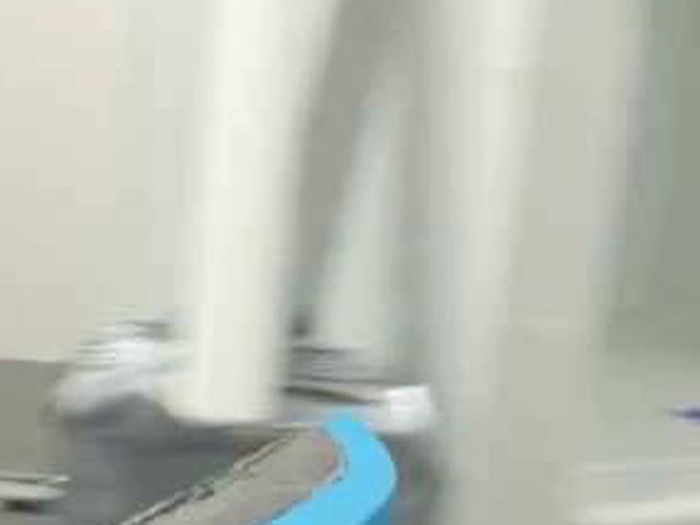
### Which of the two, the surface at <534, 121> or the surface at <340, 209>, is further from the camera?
The surface at <340, 209>.

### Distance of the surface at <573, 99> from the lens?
28.1cm.

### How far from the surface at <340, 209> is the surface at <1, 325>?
78.9cm.

